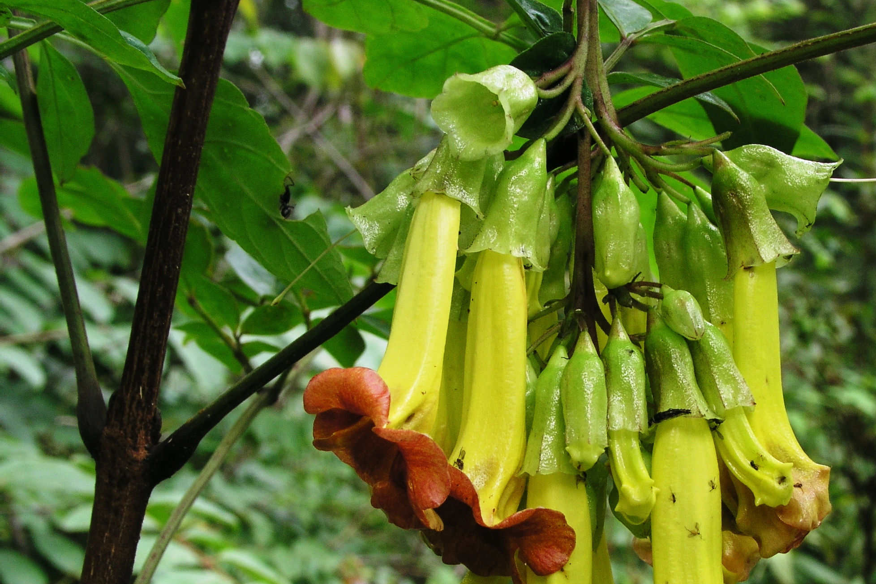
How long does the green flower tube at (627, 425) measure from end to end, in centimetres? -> Roughly 4 centimetres at its longest.
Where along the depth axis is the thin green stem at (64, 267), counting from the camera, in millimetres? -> Approximately 205 millimetres.
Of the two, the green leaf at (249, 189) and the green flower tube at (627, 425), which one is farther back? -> The green leaf is deeper.
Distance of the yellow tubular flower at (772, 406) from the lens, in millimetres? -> About 198 millimetres from the camera.
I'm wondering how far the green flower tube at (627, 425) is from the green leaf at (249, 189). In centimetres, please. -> Roughly 9 centimetres.
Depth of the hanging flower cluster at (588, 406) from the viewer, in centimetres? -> It's 18 centimetres away.
